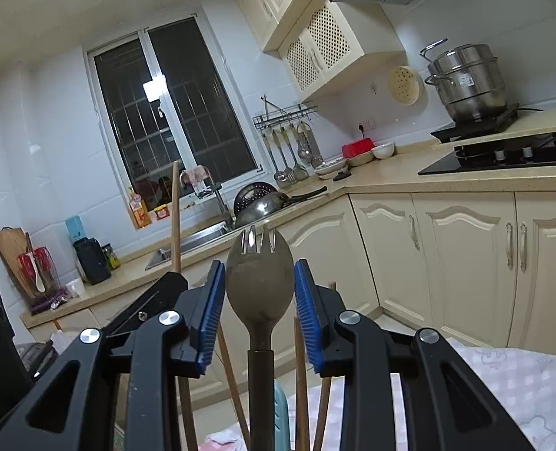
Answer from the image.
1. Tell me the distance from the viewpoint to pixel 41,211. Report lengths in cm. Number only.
110.0
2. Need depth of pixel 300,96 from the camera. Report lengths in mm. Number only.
1666
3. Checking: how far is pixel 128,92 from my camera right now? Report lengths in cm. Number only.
142.2
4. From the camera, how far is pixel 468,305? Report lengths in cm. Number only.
74.8
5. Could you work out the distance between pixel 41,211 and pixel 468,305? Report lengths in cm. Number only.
208.9
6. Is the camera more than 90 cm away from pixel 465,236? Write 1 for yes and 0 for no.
0
